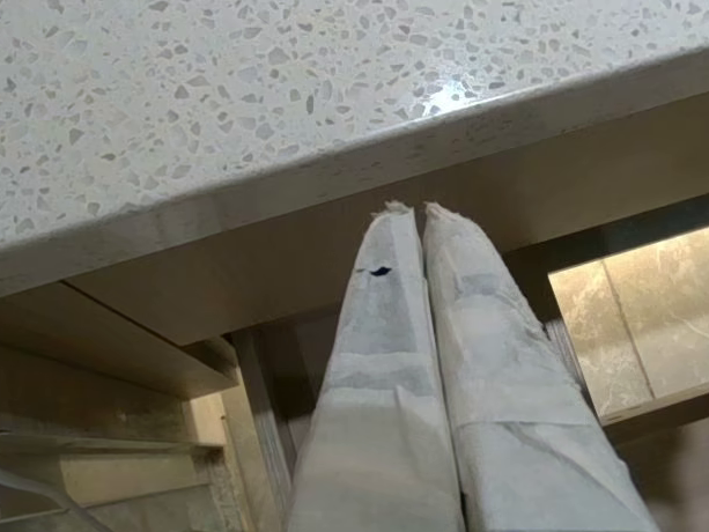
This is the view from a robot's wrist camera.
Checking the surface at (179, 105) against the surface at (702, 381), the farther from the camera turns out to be the surface at (702, 381).
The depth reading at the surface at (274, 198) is 22.3 centimetres.
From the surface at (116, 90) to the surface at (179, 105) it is 1.9 centimetres.
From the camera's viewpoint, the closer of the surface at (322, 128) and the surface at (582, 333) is the surface at (322, 128).
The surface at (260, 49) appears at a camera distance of 21.8 centimetres.
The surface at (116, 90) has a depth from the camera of 21.5 centimetres.
